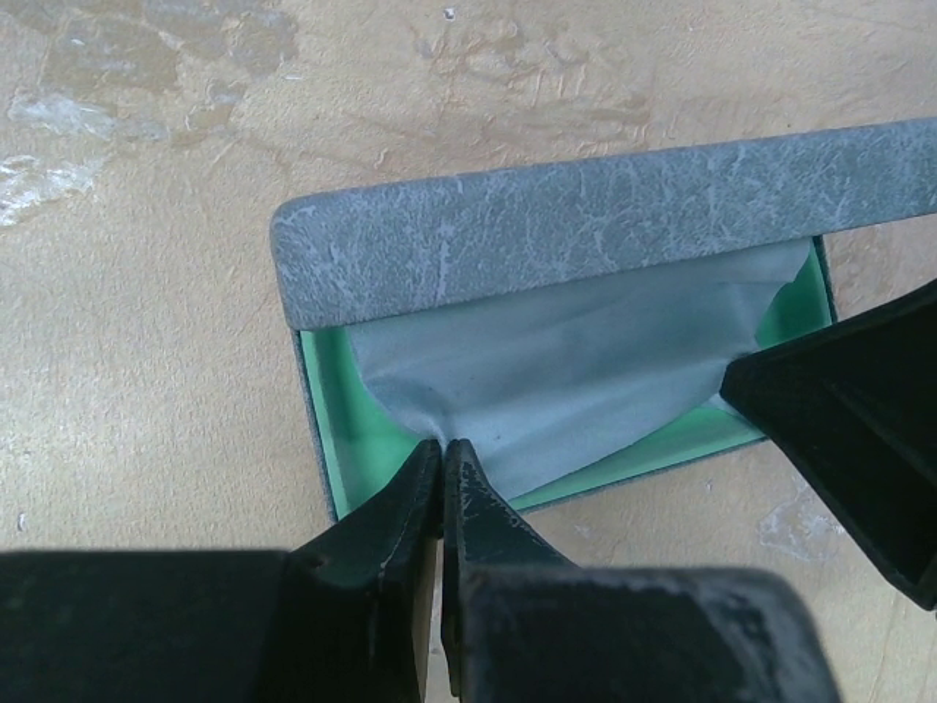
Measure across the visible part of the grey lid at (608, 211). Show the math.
True span ≈ 1.6 cm
Endpoints: (600, 158), (617, 271)
Span in the image = √((617 − 600)² + (271 − 158)²) = 114 px
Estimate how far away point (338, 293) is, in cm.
7.1
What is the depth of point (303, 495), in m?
0.149
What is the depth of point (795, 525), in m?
0.192
